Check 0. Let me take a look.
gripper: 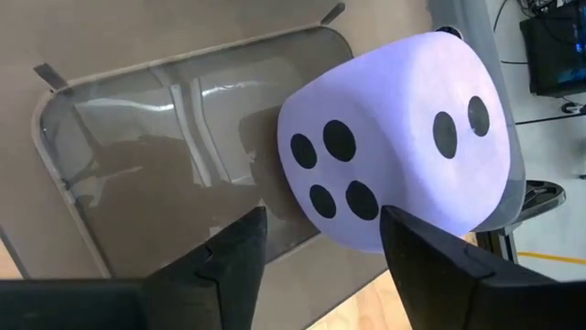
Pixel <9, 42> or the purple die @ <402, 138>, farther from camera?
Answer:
pixel <9, 42>
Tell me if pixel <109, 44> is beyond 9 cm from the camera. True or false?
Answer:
true
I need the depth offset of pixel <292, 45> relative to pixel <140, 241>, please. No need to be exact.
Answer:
4 cm
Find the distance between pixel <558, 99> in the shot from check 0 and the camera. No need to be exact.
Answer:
194 cm
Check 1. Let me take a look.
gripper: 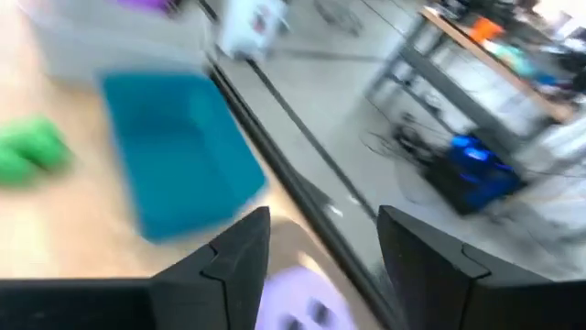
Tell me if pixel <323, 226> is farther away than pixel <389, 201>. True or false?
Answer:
false
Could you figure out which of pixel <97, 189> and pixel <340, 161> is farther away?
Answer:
pixel <340, 161>
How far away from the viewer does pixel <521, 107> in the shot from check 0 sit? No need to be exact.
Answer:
176 cm
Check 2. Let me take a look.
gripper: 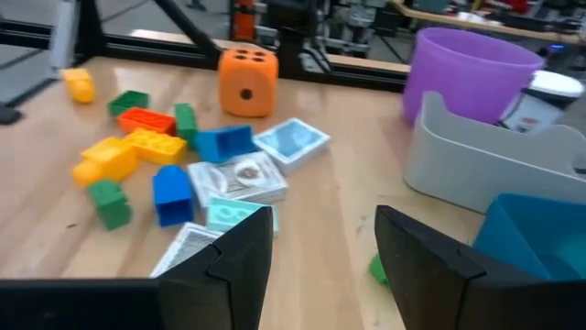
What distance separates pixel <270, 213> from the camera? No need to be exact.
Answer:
10 cm
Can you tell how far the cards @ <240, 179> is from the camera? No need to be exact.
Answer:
31 cm
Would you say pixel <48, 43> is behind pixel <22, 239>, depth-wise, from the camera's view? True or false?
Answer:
true
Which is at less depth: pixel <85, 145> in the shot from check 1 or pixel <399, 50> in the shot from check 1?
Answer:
pixel <85, 145> in the shot from check 1
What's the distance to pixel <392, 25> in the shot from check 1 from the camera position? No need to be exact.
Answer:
452 cm
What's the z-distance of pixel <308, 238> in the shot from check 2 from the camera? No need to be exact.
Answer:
29 cm
